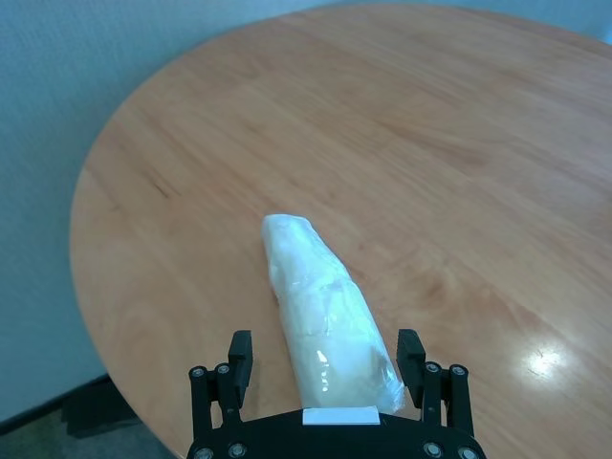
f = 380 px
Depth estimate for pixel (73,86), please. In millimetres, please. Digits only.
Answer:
442
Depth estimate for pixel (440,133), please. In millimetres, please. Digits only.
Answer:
339
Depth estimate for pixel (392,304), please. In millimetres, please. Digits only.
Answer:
235
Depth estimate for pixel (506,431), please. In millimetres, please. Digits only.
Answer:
189
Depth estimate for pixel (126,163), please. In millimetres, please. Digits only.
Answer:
321
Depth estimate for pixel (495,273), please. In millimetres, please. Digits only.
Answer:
248
